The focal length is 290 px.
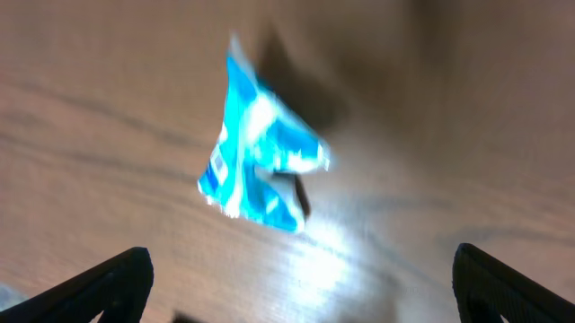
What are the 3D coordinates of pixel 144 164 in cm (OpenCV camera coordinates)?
(-16.2, 0.3, 32.4)

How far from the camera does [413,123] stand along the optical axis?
0.257 meters

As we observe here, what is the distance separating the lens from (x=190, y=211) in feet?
1.023

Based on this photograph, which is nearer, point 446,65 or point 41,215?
point 446,65

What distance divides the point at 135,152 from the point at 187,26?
15.0 cm

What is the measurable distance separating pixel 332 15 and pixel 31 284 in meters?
0.481

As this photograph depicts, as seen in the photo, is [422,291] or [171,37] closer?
[422,291]

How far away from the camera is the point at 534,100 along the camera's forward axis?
0.770ft

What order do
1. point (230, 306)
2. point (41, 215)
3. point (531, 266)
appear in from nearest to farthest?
point (531, 266), point (230, 306), point (41, 215)

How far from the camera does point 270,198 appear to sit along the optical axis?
0.790 feet

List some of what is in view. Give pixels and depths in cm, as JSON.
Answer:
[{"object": "crumpled blue packet", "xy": [260, 166], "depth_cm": 22.6}]

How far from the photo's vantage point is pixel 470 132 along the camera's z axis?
246mm

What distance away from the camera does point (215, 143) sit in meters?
0.303

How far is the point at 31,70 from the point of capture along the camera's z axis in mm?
361

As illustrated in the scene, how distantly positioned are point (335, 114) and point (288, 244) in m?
0.133

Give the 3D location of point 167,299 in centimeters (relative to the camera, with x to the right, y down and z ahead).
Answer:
(-13.5, 15.2, 32.1)

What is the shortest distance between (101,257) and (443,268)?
1.252 ft

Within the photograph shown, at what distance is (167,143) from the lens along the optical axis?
0.317m
